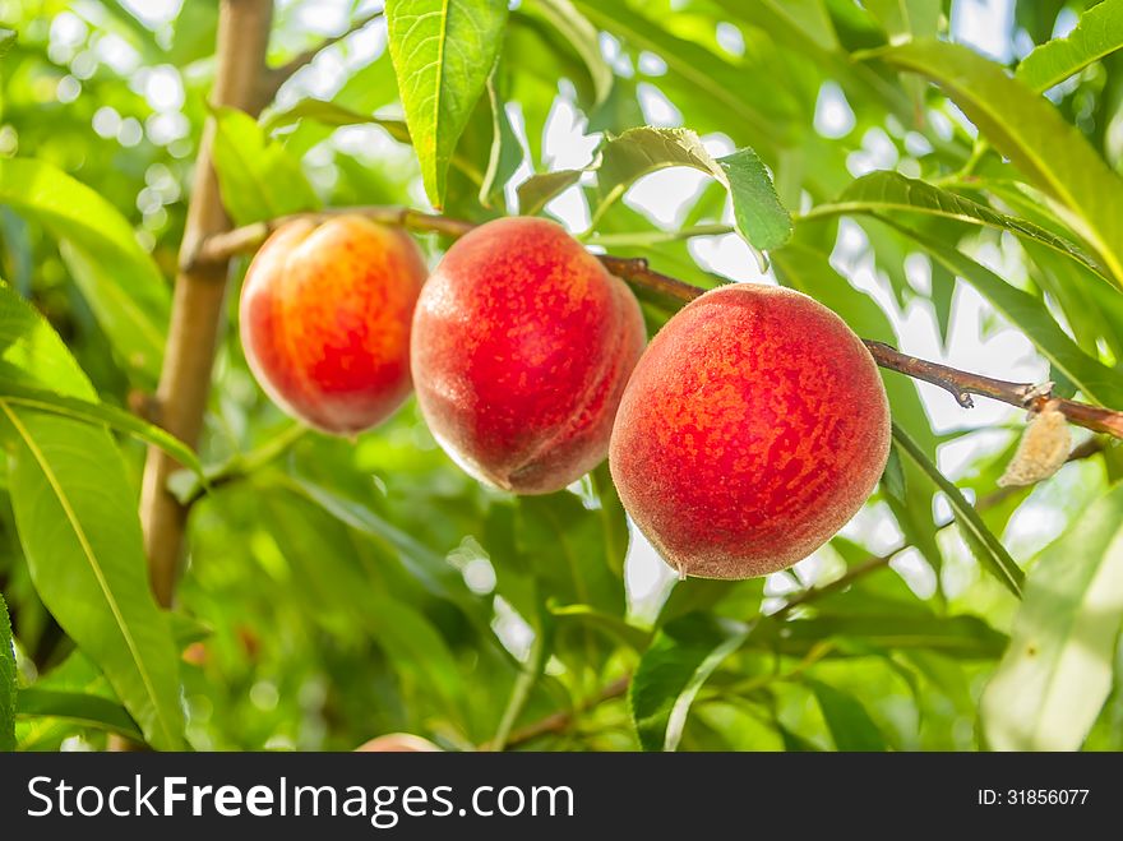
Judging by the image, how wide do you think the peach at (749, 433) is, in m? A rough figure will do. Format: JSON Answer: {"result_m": 0.07}
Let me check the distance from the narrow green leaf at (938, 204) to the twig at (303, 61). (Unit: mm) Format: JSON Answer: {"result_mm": 275}
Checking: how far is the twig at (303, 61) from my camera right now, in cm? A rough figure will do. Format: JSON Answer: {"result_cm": 61}
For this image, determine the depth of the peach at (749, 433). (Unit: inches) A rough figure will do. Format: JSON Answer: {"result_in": 15}
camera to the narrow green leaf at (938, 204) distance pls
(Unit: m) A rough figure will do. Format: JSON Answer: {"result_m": 0.43}
